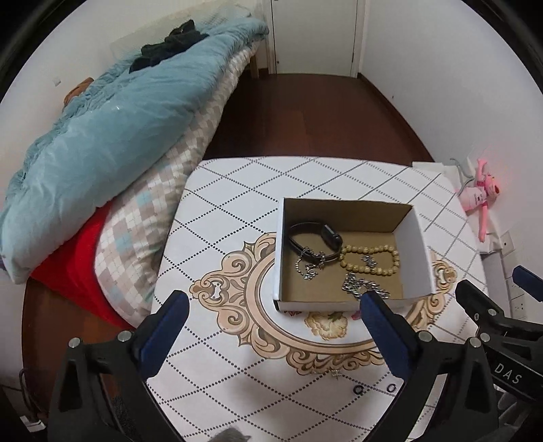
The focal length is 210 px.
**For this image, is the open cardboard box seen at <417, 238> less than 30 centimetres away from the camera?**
yep

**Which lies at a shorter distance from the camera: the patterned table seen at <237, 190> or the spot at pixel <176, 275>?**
the spot at pixel <176, 275>

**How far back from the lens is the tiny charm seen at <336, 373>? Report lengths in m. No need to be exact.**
0.20 metres

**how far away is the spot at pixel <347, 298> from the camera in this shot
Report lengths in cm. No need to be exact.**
24 centimetres

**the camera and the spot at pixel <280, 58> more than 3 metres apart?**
nope

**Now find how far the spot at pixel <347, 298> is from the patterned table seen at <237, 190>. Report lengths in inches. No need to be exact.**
9 inches

